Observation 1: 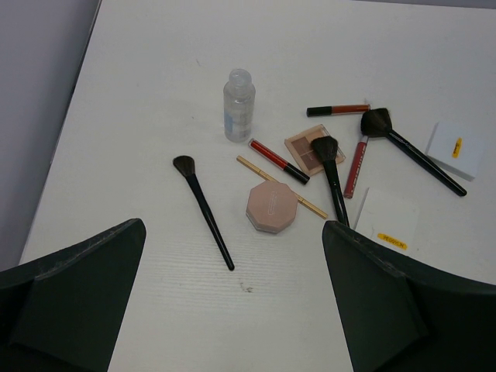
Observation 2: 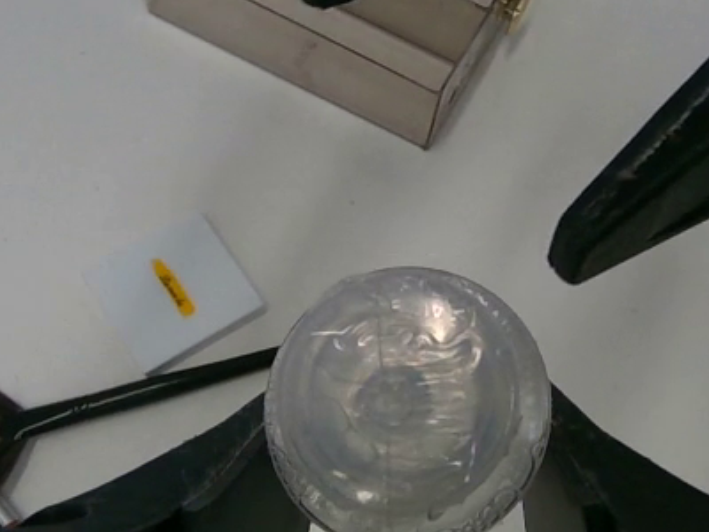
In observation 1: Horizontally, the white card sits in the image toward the right.
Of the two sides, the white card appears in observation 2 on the left.
